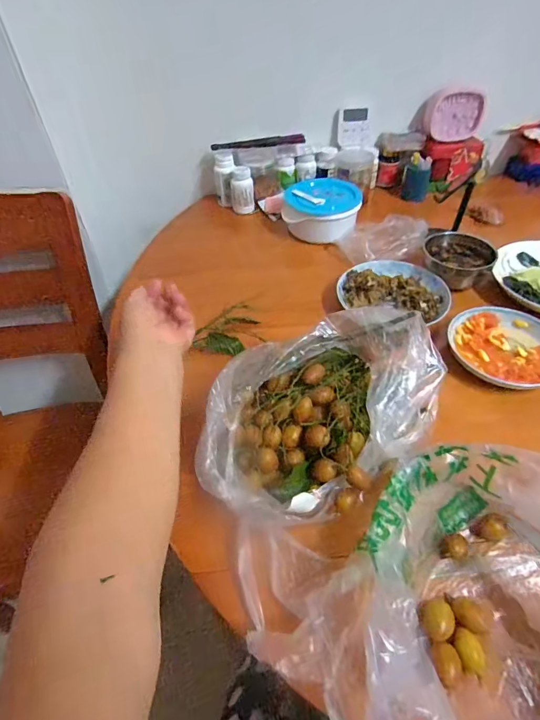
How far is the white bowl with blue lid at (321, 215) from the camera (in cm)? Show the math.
Opposite edges: (281, 206), (362, 206)
Real size ≈ 16.7 cm
Apparent size = 362 - 281 = 81 px
Focal length ≈ 390 px
Distance = focal length · real size / apparent size = 390 · 16.7 / 81 = 80.4 cm
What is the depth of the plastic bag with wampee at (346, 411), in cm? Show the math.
Opposite edges: (205, 413), (437, 413)
Real size ≈ 24.2 cm
Apparent size = 437 - 205 = 232 px
Distance = focal length · real size / apparent size = 390 · 24.2 / 232 = 40.7 cm
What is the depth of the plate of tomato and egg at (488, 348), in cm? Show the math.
Opposite edges: (448, 344), (539, 344)
Real size ≈ 13.0 cm
Apparent size = 539 - 448 = 91 px
Distance = focal length · real size / apparent size = 390 · 13.0 / 91 = 55.7 cm
